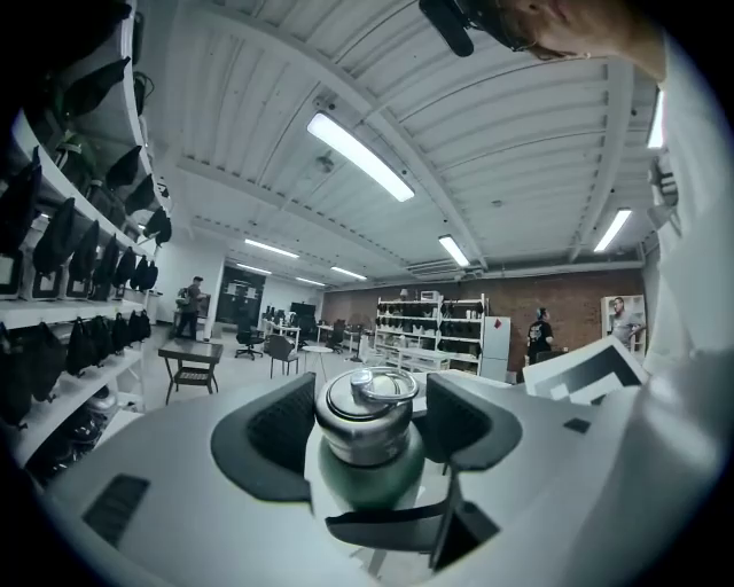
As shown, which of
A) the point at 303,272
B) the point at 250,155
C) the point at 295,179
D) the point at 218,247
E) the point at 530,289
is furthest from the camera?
the point at 303,272

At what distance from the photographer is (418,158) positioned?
4.609 ft

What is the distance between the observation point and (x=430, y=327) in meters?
4.165

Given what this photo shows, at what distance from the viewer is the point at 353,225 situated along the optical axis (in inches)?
120.00

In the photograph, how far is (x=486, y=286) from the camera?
12.240 ft

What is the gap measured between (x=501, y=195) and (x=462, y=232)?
0.860 m

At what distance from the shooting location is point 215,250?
3617mm

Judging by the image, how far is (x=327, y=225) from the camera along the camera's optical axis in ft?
9.595

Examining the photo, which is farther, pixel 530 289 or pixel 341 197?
pixel 530 289

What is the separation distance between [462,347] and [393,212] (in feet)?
10.764

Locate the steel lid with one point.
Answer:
(368, 396)

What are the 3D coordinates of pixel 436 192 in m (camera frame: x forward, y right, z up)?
(1.809, 0.791, 1.197)

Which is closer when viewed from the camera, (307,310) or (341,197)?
(341,197)

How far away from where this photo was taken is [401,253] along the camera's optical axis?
159.27 inches

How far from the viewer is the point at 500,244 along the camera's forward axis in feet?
9.433

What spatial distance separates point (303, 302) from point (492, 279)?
5543 mm

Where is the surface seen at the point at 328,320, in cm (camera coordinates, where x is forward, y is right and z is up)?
(568.6, -137.6, -93.1)

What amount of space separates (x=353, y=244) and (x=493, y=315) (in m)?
3.597
